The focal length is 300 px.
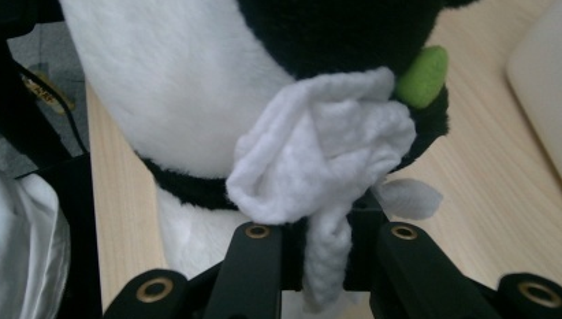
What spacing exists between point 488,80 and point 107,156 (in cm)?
38.2

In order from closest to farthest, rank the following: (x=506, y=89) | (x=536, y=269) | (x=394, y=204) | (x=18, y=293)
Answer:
1. (x=394, y=204)
2. (x=536, y=269)
3. (x=18, y=293)
4. (x=506, y=89)

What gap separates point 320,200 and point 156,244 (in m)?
0.199

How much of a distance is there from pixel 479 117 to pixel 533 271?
0.139m

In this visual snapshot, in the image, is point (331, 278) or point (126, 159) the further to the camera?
point (126, 159)

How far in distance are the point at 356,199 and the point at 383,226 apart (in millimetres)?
12

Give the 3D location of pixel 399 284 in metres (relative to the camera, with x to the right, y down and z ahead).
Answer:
(0.023, 0.024, 0.057)

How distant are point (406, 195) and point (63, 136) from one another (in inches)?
51.28

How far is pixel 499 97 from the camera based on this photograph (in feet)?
0.951

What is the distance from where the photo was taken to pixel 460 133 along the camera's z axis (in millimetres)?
272

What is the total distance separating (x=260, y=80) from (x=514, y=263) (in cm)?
24.3

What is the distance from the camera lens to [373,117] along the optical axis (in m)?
0.096

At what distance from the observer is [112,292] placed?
0.218 m

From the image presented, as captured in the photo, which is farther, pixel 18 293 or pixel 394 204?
pixel 18 293

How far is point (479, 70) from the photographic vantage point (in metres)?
0.307

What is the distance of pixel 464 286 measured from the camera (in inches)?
2.06

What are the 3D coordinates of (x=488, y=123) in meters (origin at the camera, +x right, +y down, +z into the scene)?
(0.195, -0.033, 0.276)

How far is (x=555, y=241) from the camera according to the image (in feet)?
0.732

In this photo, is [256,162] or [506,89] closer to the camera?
[256,162]

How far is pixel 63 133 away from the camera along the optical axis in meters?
1.097

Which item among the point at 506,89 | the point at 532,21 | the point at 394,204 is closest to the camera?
the point at 394,204

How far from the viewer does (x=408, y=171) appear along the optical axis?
0.255 m

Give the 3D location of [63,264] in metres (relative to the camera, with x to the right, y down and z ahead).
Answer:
(-0.220, 0.107, 0.299)
